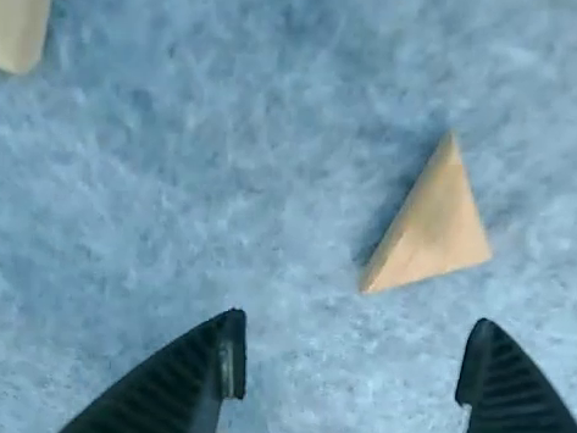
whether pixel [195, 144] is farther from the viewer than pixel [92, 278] no
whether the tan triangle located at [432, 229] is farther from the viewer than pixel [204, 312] no
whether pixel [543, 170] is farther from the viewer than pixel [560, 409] yes
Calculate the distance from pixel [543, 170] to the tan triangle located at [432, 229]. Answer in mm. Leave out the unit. 29
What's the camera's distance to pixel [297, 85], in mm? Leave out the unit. 122
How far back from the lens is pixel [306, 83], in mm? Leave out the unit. 121
